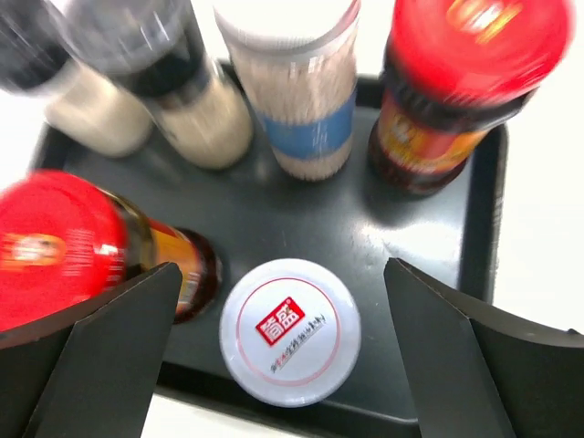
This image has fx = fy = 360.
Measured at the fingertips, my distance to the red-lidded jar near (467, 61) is 10 centimeters.
